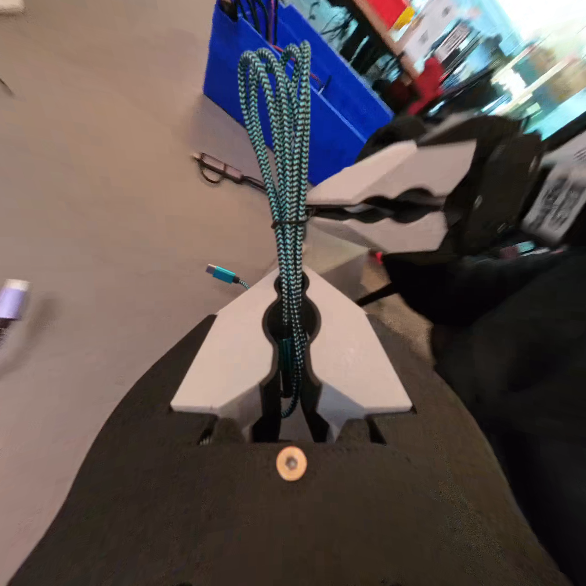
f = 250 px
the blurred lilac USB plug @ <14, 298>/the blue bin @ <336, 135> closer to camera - The blurred lilac USB plug.
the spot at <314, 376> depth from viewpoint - 7.1 centimetres.
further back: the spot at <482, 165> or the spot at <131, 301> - The spot at <131, 301>.
